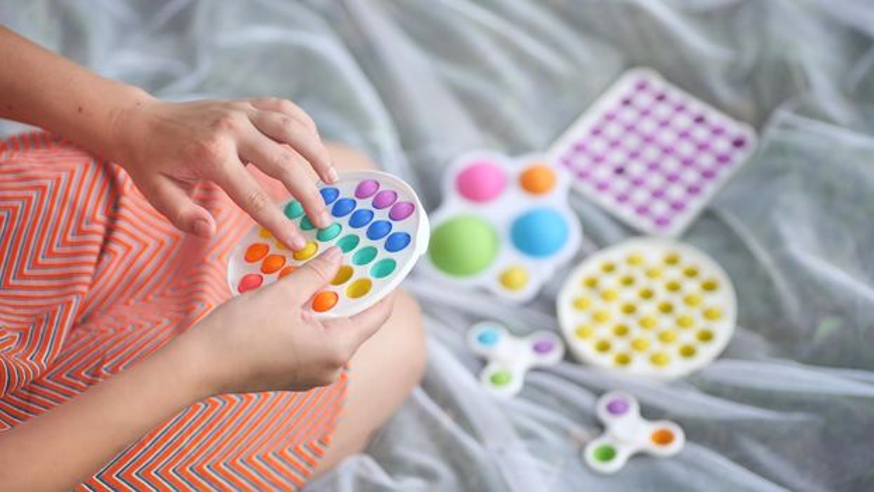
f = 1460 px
(1) Planning a pinch grasp on the yellow round pop it toy at pixel [648, 308]: how wide is it?
Solution: 4.9 in
(2) Can u tell how long the round rainbow pop it toy at pixel [356, 231] is
Solution: 4.8 in
(3) Looking at the purple square pop it toy at pixel [652, 152], how wide is it?
Solution: 4.9 in
(4) What's the distance from my viewpoint to the round rainbow pop it toy at pixel [356, 231]?
Solution: 33.7 in
